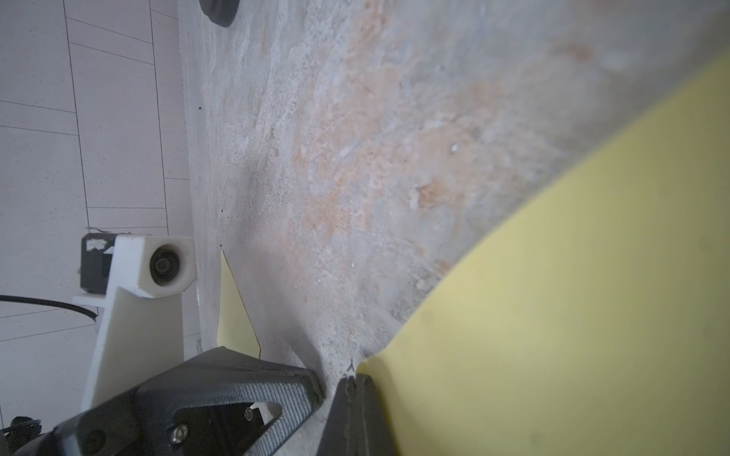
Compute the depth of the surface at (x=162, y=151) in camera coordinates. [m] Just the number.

0.561

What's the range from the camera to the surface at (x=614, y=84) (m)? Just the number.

0.042

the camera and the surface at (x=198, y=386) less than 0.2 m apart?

yes

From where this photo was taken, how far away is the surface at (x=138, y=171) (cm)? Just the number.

54.1

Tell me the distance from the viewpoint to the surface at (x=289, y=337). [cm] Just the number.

15.7

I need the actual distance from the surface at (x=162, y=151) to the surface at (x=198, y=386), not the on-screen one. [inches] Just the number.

24.1

